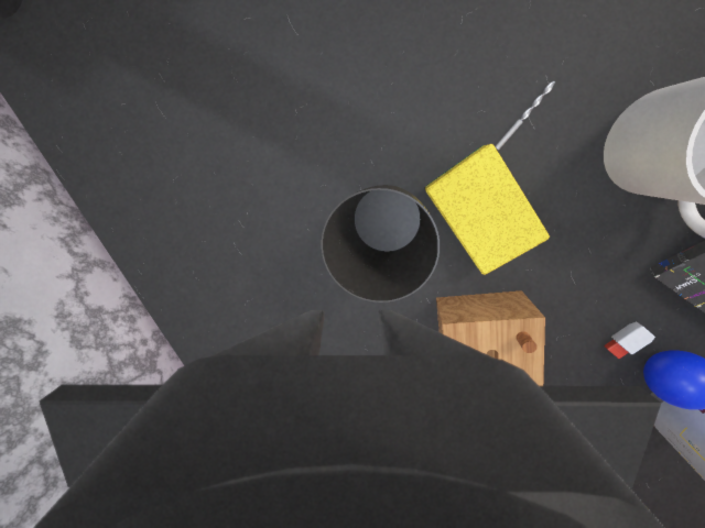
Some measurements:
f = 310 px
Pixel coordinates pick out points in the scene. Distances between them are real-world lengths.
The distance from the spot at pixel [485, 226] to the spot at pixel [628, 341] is 20.5 cm.
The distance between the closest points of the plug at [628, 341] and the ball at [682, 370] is 1.4 cm.
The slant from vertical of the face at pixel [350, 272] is 3 deg.
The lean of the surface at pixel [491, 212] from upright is 90 deg.
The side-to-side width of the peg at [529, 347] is 1.2 cm.
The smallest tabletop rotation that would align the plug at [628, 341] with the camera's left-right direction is 52 deg.
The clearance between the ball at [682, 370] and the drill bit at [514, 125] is 27.1 cm.
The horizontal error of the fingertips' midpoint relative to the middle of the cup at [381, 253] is 0.4 cm.
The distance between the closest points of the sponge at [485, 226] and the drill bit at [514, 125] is 0.5 cm.
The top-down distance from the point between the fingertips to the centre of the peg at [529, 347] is 17.0 cm.
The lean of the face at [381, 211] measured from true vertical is 90 deg.
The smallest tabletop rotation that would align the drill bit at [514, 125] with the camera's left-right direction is 54 deg.
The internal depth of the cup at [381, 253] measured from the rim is 11.0 cm.
